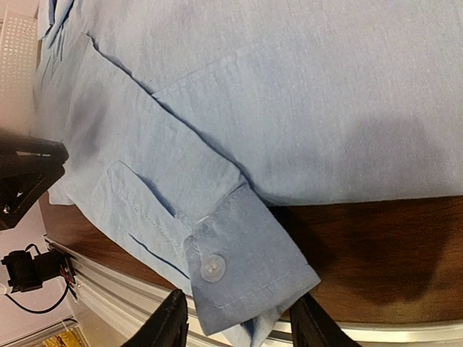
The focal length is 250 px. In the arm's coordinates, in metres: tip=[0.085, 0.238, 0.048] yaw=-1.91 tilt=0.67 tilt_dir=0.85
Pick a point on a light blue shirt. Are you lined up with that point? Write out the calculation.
Light blue shirt: pixel (197, 111)
Going straight down, the gripper lands at: (239, 303)
Offset right in the image ~ -0.050 m
Offset up in the image ~ 0.080 m
Image right, in the arm's axes = (cos(yaw), sin(yaw)) = (cos(-1.91), sin(-1.91)) = (-0.333, -0.943)
Image up, in the arm's axes = (-sin(yaw), cos(yaw)) = (0.943, -0.333)
Move = offset right * image right + offset up * image up = -0.050 * (-0.333, -0.943) + 0.080 * (0.943, -0.333) = (0.092, 0.021) m
Target = tip + move = (0.085, 0.238) + (0.092, 0.021) = (0.177, 0.259) m
Distance to move = sqrt(0.092**2 + 0.021**2) = 0.094 m
Lined up (within 0.02 m)? 0.094 >= 0.02, so no
